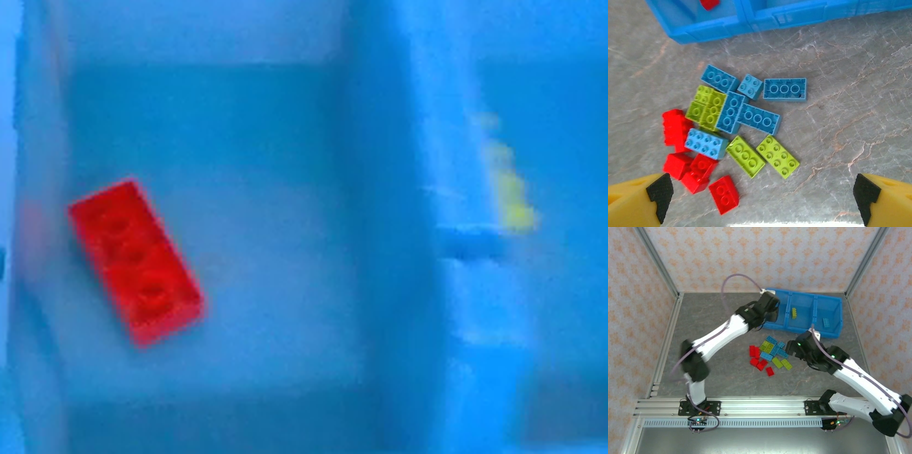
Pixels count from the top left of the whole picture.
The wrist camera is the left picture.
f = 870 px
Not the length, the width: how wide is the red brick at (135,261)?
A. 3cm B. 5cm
A. 3cm
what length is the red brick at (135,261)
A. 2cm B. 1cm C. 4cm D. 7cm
D. 7cm
